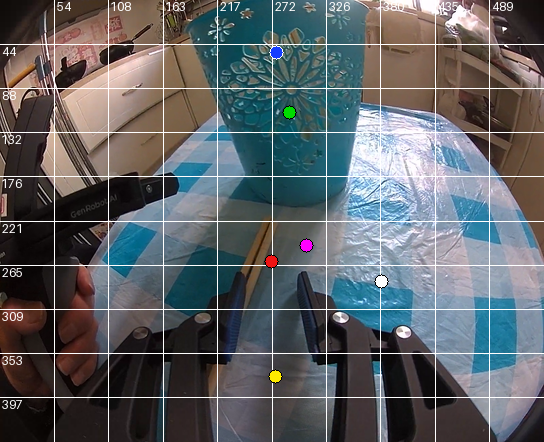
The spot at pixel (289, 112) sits 10.9 cm from the camera.
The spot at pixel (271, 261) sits 14.4 cm from the camera.
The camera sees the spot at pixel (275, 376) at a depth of 9.2 cm.
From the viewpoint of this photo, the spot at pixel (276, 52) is 7.8 cm away.
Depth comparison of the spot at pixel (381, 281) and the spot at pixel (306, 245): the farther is the spot at pixel (306, 245).
